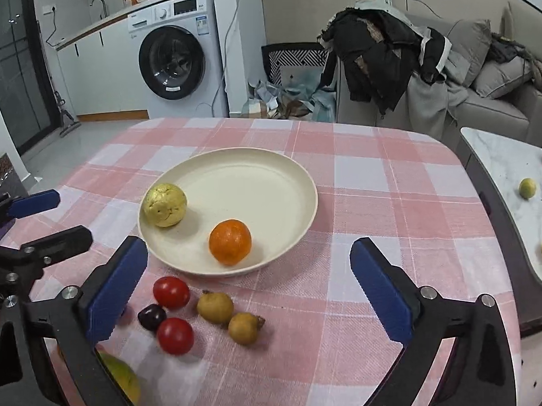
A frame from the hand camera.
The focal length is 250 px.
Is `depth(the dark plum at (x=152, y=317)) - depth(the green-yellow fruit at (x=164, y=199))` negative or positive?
negative
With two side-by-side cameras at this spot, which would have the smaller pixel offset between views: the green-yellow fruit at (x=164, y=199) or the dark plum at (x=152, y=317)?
the green-yellow fruit
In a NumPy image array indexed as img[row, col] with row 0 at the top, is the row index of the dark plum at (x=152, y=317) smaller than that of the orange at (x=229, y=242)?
no
